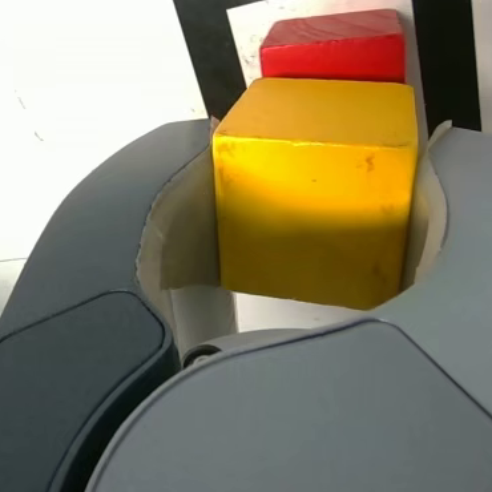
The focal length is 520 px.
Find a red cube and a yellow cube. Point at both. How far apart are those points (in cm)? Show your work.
Red cube: at (357, 45), depth ≈ 14.1 cm
Yellow cube: at (315, 156), depth ≈ 10.0 cm
Gap across the image ≈ 3.7 cm
Depth gap = 14.1 − 10.0 = 4.1 cm
Total distance = √(gap across the image² + depth gap²) = √(3.7² + 4.1²) = 5.5 cm
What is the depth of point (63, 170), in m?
0.231
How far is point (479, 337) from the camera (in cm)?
6.0
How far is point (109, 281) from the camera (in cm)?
7.7
